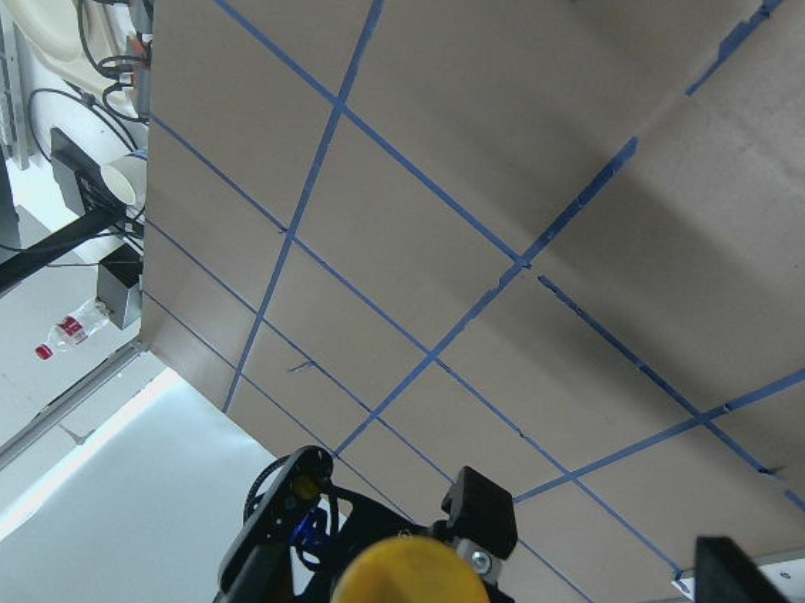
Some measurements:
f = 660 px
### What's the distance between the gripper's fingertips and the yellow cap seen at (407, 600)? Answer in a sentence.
That's about 2.3 centimeters.

